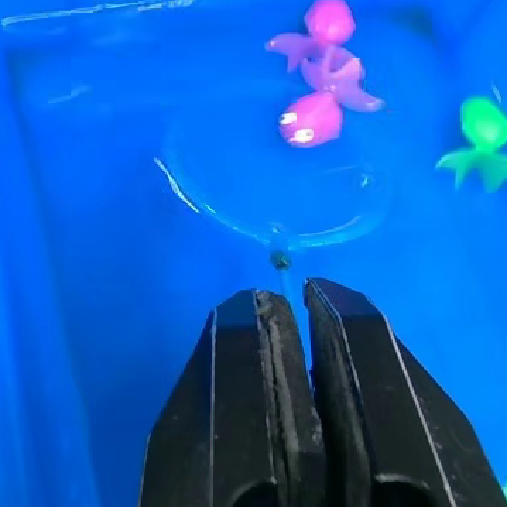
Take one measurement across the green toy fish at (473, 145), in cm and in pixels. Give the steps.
True size ≈ 2.8 cm
Endpoints: (462, 119), (494, 191)
Size in the image = √((494 - 462)² + (191 - 119)²) = 79 px
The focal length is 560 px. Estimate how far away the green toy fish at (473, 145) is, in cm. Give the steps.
Depth = focal length × true size / size in the image = 560 × 2.8 / 79 = 19.8 cm
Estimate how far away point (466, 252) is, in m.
0.180
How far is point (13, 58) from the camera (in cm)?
17.3
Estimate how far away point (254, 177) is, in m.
0.171
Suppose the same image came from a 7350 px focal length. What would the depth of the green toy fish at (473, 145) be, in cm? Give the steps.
Depth = focal length × true size / size in the image = 7350 × 2.8 / 79 = 260.5 cm
